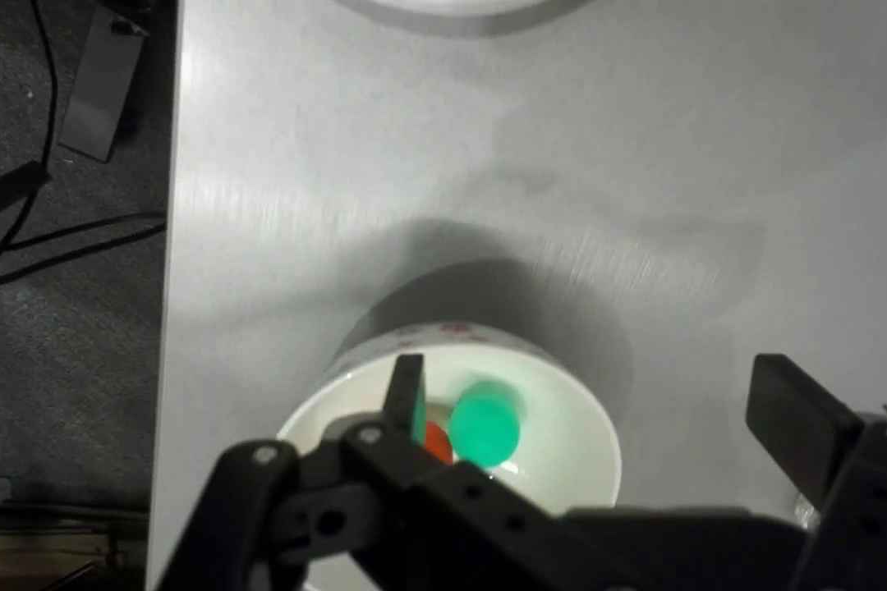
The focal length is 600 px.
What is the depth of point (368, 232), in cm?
30.5
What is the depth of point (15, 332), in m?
1.150
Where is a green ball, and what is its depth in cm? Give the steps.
Position in the image: (485, 423)
Edge pixels: (448, 424), (519, 424)
Size in pixels = 519 − 448 = 71 px
Actual size ≈ 3.9 cm
Distance = focal length × actual size ÷ size in pixels = 600 × 3.9 ÷ 71 = 33.0 cm
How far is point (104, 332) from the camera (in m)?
1.185
